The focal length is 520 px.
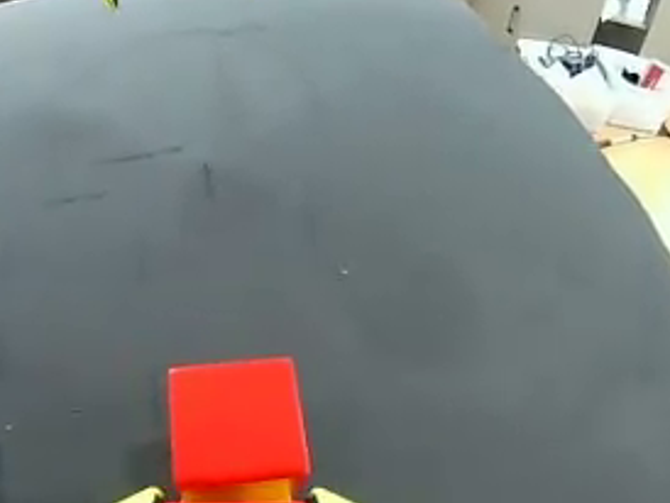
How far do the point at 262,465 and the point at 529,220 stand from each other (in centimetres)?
29.5

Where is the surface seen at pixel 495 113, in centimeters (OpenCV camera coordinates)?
(14.1, -12.0, 42.2)

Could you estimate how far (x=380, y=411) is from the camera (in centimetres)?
24.2

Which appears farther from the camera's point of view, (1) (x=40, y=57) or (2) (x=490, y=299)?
(1) (x=40, y=57)

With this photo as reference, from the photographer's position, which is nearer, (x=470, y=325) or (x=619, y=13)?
(x=470, y=325)

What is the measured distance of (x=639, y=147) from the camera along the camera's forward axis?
1.889 metres

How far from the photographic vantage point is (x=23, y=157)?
1.067 feet

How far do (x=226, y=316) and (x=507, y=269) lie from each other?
174 mm

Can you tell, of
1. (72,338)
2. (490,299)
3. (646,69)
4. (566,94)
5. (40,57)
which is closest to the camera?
(72,338)

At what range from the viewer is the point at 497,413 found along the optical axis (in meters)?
0.250

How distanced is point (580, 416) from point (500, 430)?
0.180ft

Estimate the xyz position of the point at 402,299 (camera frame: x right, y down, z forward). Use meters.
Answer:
(0.038, 0.026, 0.287)

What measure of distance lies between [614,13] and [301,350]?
7.328ft

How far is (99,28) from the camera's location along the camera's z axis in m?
0.453

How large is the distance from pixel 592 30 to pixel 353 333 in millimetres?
2123

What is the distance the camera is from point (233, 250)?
11.50 inches

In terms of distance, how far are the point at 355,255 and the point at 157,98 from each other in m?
0.208

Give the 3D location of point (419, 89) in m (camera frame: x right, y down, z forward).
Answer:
(0.076, -0.139, 0.426)

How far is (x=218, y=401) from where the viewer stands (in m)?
0.115

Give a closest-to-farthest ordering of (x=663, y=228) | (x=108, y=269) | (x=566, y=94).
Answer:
(x=108, y=269) < (x=663, y=228) < (x=566, y=94)

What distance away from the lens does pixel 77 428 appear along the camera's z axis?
212 millimetres

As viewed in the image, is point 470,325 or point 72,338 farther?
point 470,325

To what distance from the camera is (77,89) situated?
15.08 inches
